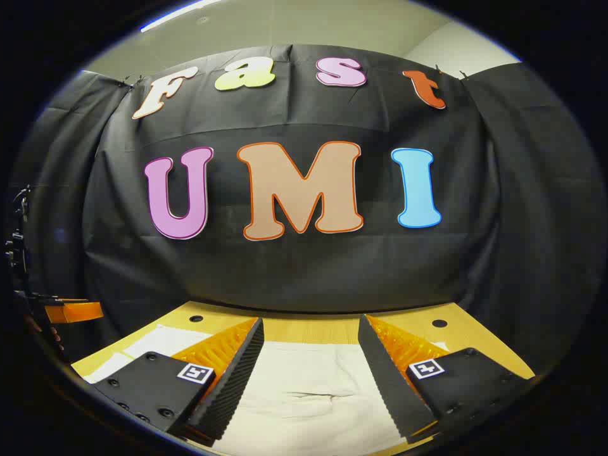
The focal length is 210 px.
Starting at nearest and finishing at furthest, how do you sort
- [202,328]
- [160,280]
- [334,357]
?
[334,357] < [202,328] < [160,280]

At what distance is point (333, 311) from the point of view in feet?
2.024

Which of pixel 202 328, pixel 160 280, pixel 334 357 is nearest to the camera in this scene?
pixel 334 357

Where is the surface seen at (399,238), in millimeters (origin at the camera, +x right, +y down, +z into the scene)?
(288, 34, 566)

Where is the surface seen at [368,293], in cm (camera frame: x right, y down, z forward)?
(20.4, 23.3, 58.7)

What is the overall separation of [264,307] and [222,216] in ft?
1.150

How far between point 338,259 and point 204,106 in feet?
2.301

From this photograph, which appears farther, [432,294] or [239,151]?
[432,294]

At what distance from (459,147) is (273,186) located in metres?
0.717

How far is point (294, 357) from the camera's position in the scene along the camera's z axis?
15.74 inches

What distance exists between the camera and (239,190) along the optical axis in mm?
513

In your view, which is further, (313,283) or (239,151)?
(313,283)

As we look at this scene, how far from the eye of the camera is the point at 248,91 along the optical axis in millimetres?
500

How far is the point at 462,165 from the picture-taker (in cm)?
55.4

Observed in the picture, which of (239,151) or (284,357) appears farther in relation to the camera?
(239,151)

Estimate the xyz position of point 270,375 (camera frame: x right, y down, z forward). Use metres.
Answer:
(-0.075, 0.365, 0.330)

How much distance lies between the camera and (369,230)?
1.848ft

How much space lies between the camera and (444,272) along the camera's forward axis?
1.881ft

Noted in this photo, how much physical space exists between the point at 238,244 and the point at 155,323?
43.5 centimetres

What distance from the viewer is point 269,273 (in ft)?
1.878

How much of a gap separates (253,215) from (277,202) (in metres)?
0.074

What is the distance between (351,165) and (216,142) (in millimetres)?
391

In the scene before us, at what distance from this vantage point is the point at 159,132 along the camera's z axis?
0.472 m
